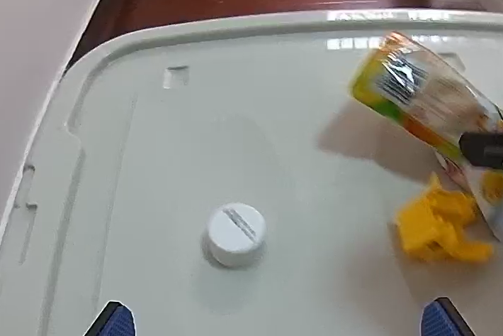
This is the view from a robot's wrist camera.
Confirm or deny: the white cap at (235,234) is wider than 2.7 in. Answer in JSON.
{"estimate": false}

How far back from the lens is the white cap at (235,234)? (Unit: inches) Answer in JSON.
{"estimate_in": 8.9}

